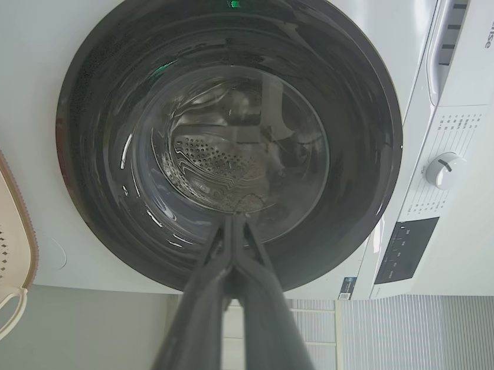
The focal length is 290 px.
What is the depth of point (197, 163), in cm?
51.7
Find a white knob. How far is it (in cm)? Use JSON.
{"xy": [445, 170], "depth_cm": 44.1}
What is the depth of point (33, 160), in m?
0.477
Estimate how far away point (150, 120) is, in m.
0.453
